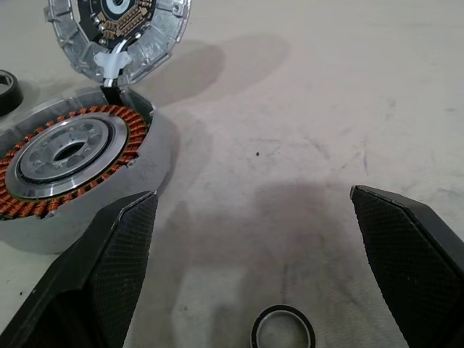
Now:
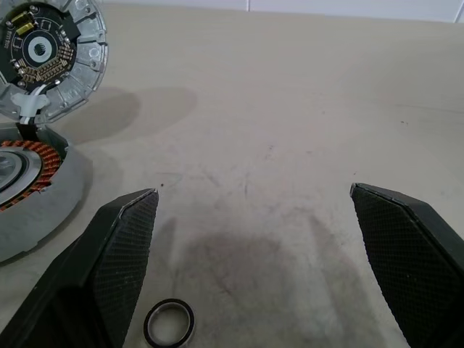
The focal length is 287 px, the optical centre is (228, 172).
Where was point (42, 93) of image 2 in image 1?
[123, 50]
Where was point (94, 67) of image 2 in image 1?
[177, 11]
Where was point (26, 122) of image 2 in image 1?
[110, 85]
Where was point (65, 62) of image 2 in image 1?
[145, 10]
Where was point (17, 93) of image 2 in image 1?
[99, 52]
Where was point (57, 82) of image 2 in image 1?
[138, 35]
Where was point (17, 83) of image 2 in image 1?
[99, 41]
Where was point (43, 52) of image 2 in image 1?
[121, 1]
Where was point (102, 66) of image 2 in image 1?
[186, 9]
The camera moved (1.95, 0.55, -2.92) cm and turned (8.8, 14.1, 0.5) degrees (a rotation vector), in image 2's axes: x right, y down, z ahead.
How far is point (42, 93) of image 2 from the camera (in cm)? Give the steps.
Same point in image 1: (123, 50)
Lens distortion: small
Corrected for the turn = (123, 50) rotated by (-8.8, -14.1, -0.5) degrees = (41, 89)
Shift in y = 89 − 93 = -4 px, too small to triangulate
Depth ≈ 18.1 cm
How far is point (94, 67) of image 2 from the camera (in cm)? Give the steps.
Same point in image 1: (177, 11)
Lens distortion: small
Corrected for the turn = (177, 11) rotated by (-8.8, -14.1, -0.5) degrees = (105, 56)
Shift in x = 105 − 94 = 11 px
Pixels from centre = 105 − 228 = -123 px
Depth = (focal length × move right − pixels from centre × move ahead) ÷ shift = (287 × 1.95 − (-123) × (-2.92)) ÷ 11 = (559.65 − 359.16) ÷ 11 = 200.49 ÷ 11 = 18.2 cm
